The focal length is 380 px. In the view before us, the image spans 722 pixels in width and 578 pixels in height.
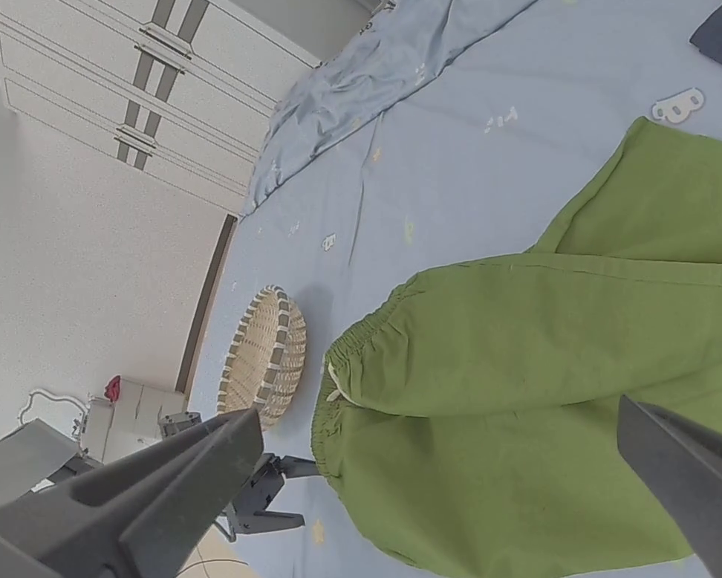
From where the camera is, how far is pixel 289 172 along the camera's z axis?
1.09 m

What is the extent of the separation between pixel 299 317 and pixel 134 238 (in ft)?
8.49

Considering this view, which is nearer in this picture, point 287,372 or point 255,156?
point 287,372

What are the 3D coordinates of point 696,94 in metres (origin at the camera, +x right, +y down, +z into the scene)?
(0.296, -0.165, 0.231)

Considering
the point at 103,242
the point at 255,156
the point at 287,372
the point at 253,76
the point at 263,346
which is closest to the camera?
the point at 287,372

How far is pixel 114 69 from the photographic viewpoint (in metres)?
1.45

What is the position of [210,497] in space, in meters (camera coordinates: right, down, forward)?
(-0.032, 0.044, 0.076)

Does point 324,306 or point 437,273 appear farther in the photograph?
point 324,306

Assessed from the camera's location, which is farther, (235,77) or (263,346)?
(235,77)

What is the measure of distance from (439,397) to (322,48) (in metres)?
1.40

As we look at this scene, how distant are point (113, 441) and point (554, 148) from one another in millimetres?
3522

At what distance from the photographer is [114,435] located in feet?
9.15

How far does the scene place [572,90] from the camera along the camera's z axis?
355mm

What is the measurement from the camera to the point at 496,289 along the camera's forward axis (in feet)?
1.11

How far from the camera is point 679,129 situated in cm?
24.4

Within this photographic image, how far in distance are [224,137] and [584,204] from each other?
6.176 ft

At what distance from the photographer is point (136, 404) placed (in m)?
2.91

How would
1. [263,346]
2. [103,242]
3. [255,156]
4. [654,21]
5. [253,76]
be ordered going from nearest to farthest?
[654,21] → [263,346] → [253,76] → [255,156] → [103,242]

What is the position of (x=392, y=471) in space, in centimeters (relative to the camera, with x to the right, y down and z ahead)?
(2.6, 17.6, 36.0)

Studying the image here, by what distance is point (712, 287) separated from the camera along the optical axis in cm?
18.2

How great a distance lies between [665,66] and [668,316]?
25.7 cm

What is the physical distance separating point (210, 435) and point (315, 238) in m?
0.73

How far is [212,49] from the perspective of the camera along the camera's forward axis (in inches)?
50.98
